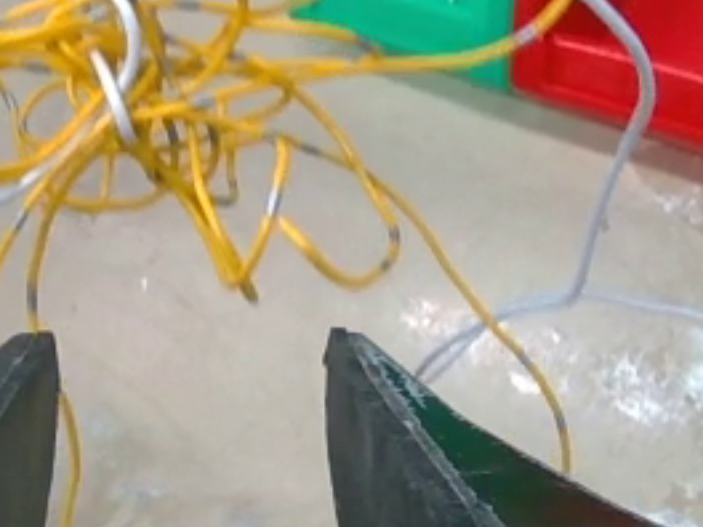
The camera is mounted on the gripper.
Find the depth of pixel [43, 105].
The depth is 588 millimetres.
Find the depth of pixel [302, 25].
The depth is 492 millimetres.
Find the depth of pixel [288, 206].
The depth is 485 millimetres.
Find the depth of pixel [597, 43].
The depth is 393 millimetres.
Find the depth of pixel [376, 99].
The depth is 485 millimetres.
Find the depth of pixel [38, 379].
The depth is 125 millimetres.
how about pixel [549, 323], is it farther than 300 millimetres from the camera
yep
